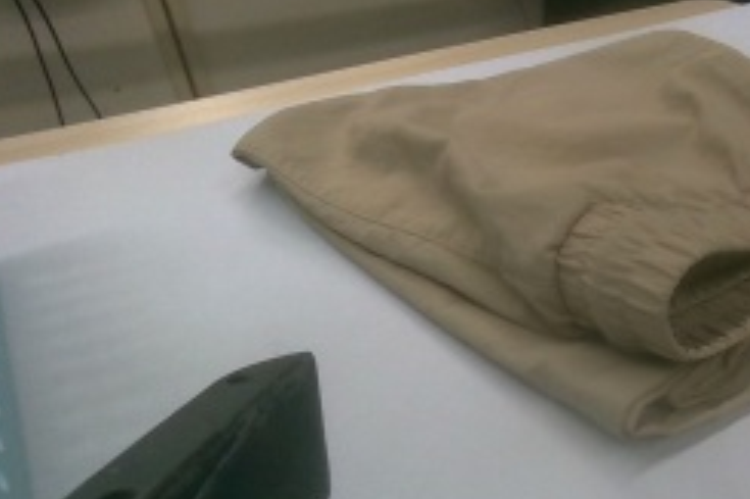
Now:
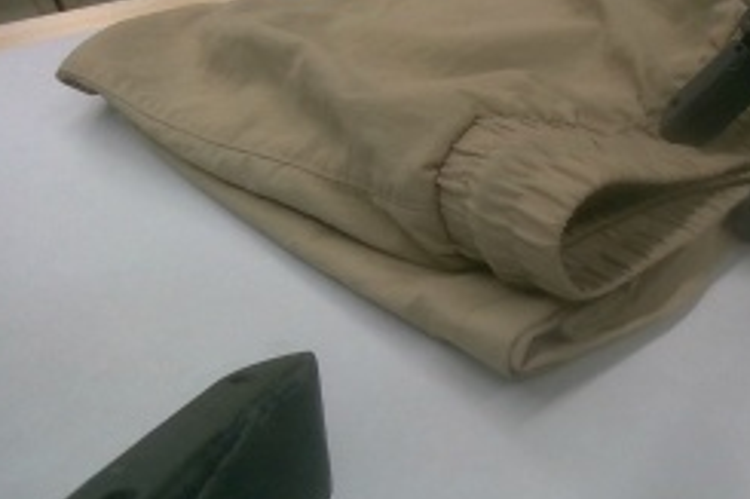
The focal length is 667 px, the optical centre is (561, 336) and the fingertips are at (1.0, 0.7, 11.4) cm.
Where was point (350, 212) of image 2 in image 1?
[481, 284]
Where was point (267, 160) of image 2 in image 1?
[413, 236]
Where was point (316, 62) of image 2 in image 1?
[456, 159]
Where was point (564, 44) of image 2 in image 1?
[661, 136]
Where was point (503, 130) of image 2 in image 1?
[613, 214]
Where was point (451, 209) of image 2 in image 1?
[570, 284]
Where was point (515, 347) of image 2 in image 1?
[630, 412]
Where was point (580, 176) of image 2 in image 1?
[682, 250]
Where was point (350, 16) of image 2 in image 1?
[471, 107]
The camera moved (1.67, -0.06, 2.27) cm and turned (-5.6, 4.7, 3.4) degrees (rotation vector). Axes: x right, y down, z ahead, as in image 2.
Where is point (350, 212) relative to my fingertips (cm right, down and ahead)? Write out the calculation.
Match in image 1: (481, 284)
Lens distortion: small
With the camera's turn undone = (481, 284) rotated by (5.6, -4.7, -3.4) degrees = (418, 223)
Parallax in x = 418 - 350 = 68 px
Pixels from centre = 418 - 561 = -143 px
Depth = (focal length · move right - pixels from centre · move ahead) / parallax = (667 · 1.67 - (-143) · 2.27) / 68 = (1113.89 - (-324.61)) / 68 = 1438.5 / 68 = 21.2 cm
Right of the camera = (x - centre x) · depth / focal length = (350 - 561) · 21.2 / 667 = -6.7 cm
Down from the camera = (y - centre y) · depth / focal length = (212 - 336) · 21.2 / 667 = -3.9 cm
Offset = (right, down, depth) - fingertips = (-6.7, -3.9, 21.2) - (1.0, 0.7, 11.4) = (-7.7, -4.6, 9.8) cm
Is that point where the fingertips would close? no
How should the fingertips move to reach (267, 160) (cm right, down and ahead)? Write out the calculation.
Match in image 1: (413, 236)
Lens distortion: small
With the camera's turn undone = (413, 236) rotated by (5.6, -4.7, -3.4) degrees = (343, 176)
Parallax in x = 343 - 267 = 76 px
Pixels from centre = 343 - 561 = -218 px
Depth = (focal length · move right - pixels from centre · move ahead) / parallax = (667 · 1.67 - (-218) · 2.27) / 76 = (1113.89 - (-494.86)) / 76 = 1608.75 / 76 = 21.2 cm
Right of the camera = (x - centre x) · depth / focal length = (267 - 561) · 21.2 / 667 = -9.3 cm
Down from the camera = (y - centre y) · depth / focal length = (160 - 336) · 21.2 / 667 = -5.6 cm
Offset = (right, down, depth) - fingertips = (-9.3, -5.6, 21.2) - (1.0, 0.7, 11.4) = (-10.3, -6.3, 9.8) cm
Is that point where the fingertips would close? no
